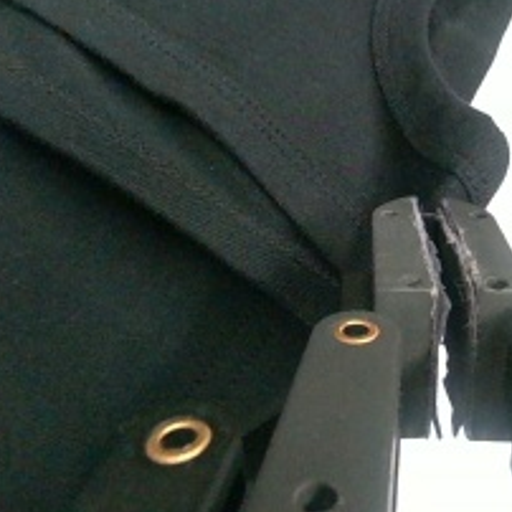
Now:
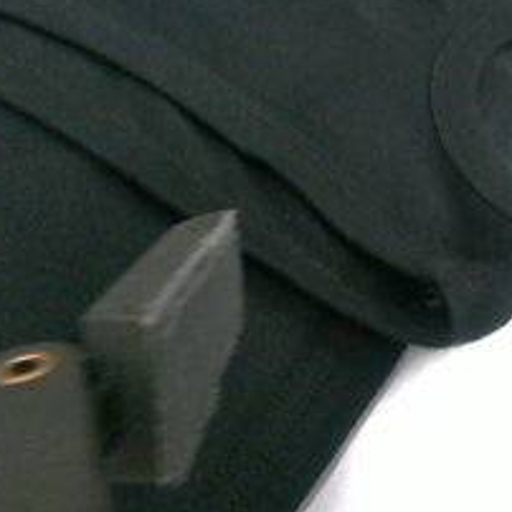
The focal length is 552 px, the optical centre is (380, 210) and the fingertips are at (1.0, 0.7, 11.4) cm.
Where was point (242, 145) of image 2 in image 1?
[154, 88]
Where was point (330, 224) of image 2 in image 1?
[254, 174]
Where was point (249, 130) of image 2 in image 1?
[163, 71]
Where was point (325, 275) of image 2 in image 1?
[254, 232]
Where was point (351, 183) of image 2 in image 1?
[282, 131]
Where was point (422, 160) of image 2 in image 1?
[361, 106]
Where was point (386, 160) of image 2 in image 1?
[322, 106]
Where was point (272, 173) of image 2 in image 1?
[189, 120]
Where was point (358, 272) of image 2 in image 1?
[285, 226]
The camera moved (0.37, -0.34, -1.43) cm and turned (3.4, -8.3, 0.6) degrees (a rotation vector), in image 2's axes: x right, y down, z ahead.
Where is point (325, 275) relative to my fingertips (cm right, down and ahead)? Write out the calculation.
Same point in image 1: (254, 232)
Lens distortion: small, but the shift is too small to rely on once the turn is undone
Estimated depth: about 14.2 cm
Right of the camera = (x - centre x) * depth / focal length = (325 - 380) * 14.2 / 552 = -1.4 cm
Down from the camera = (y - centre y) * depth / focal length = (275 - 210) * 14.2 / 552 = 1.7 cm
Offset = (right, down, depth) - fingertips = (-1.4, 1.7, 14.2) - (1.0, 0.7, 11.4) = (-2.4, 1.0, 2.8) cm
If I closed now, would that point be between the fingertips? no
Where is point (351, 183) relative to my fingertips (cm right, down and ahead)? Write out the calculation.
Same point in image 1: (282, 131)
Lens distortion: small
Without the rotation = (282, 131) rotated by (-3.4, 8.3, -0.6) degrees = (363, 166)
Disparity in y = 166 - 183 = -17 px
Pixels from centre = 166 - 210 = -44 px
Depth = (focal length * move down - pixels from centre * move ahead) / disparity = (552 * (-0.34) - (-44) * (-1.43)) / (-17) = (-187.68 - 62.92) / (-17) = -250.6 / (-17) = 14.7 cm
Right of the camera = (x - centre x) * depth / focal length = (351 - 380) * 14.7 / 552 = -0.8 cm
Down from the camera = (y - centre y) * depth / focal length = (183 - 210) * 14.7 / 552 = -0.7 cm
Offset = (right, down, depth) - fingertips = (-0.8, -0.7, 14.7) - (1.0, 0.7, 11.4) = (-1.8, -1.4, 3.3) cm
If I closed now, would that point be between the fingertips? no
